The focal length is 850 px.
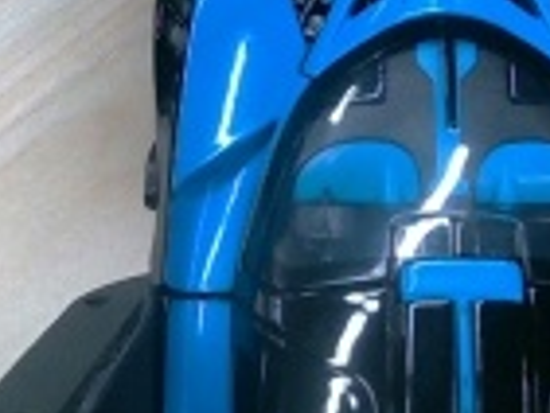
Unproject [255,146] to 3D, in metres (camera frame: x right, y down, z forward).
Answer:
(-0.002, -0.006, 0.086)

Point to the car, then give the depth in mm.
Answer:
(450, 294), 72 mm

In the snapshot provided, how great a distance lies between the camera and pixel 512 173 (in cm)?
8.1

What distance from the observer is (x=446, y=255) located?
7.6 centimetres

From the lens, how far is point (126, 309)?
3.31 inches

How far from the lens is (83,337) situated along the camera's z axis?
79 millimetres

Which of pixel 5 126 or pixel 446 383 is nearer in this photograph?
pixel 446 383

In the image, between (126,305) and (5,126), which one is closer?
(126,305)

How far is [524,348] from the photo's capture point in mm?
71

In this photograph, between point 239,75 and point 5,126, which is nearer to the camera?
point 239,75

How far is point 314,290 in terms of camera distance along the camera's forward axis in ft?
0.255

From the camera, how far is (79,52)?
15.7 cm

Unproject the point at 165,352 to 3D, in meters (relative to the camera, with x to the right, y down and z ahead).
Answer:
(-0.011, 0.014, 0.084)

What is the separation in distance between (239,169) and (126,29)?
82 millimetres

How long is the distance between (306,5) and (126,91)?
0.069 meters

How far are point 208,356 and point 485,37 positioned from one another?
0.042 m

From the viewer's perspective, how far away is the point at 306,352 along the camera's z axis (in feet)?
0.250
